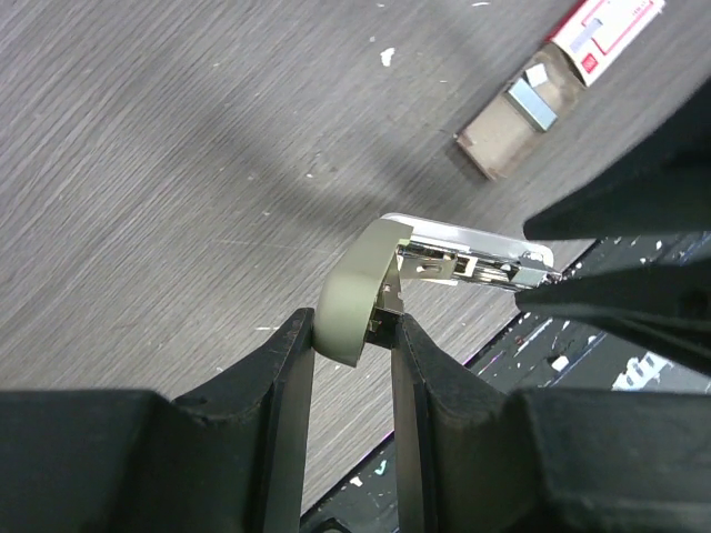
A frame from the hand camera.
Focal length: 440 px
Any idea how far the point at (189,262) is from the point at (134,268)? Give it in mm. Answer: 31 mm
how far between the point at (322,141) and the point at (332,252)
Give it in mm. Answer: 68 mm
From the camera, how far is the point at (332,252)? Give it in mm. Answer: 276 mm
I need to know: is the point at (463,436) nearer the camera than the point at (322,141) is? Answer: Yes
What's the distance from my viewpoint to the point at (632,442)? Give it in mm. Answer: 32 mm
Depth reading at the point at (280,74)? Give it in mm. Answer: 245 mm
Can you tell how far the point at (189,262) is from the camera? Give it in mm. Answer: 260 mm
